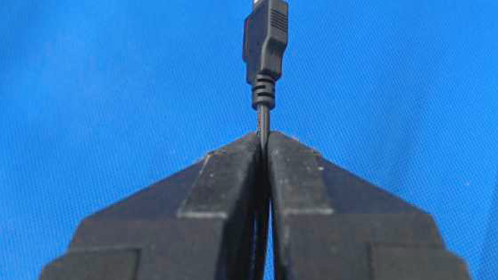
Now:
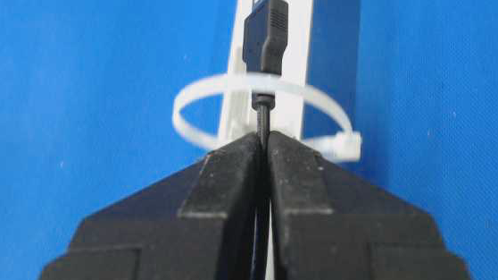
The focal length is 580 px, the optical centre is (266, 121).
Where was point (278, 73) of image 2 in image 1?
moved
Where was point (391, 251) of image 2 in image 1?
on the gripper
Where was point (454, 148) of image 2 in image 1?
out of view
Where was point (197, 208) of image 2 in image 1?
on the gripper
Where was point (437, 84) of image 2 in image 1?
out of view
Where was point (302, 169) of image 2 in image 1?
on the gripper
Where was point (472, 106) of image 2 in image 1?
out of view
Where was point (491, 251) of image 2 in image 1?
out of view
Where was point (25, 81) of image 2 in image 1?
hidden
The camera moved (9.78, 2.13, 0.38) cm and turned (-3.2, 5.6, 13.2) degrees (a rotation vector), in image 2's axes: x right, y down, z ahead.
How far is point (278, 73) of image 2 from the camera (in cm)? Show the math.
Same point in image 1: it moved, so can't triangulate
Depth by eye ≈ 14.8 cm
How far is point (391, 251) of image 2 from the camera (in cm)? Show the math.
Same point in image 1: it moves with the camera, so can't triangulate
Depth by eye ≈ 8.3 cm
